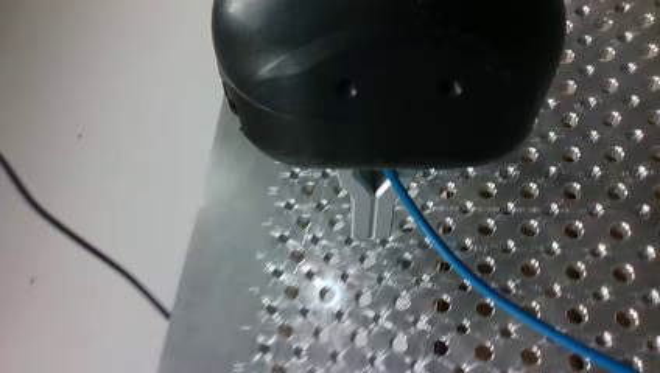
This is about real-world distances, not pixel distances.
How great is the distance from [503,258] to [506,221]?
2.0 cm

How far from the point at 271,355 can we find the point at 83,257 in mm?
154

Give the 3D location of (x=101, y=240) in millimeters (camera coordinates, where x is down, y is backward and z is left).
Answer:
(26, -317, 156)

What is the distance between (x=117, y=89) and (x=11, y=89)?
11.2 centimetres

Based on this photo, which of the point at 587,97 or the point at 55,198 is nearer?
the point at 587,97

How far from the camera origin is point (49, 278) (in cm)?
31.8

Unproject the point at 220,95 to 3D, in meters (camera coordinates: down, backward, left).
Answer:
(-0.074, -0.332, 0.081)

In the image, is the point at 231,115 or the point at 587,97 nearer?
the point at 587,97

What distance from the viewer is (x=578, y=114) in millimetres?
251

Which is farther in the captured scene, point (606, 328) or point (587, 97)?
point (587, 97)

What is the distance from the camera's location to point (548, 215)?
0.783ft

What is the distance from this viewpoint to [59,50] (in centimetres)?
40.2

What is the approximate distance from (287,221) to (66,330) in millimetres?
160

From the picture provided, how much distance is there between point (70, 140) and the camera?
0.359 metres

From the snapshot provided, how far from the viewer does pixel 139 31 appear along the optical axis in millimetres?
383

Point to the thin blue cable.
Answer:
[466,274]

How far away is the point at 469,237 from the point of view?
0.806ft

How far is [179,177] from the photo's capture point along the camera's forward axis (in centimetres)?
31.8
